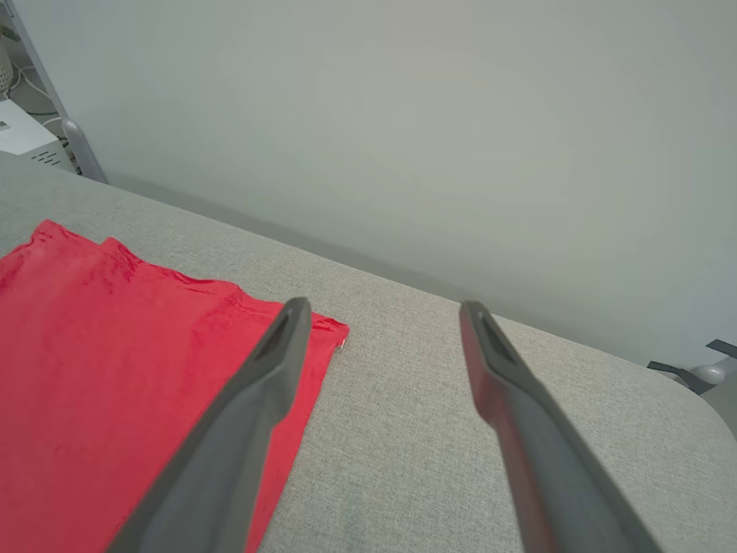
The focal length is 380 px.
3D distance between the desk located at (434, 476) and the surface at (530, 24) = 0.380m
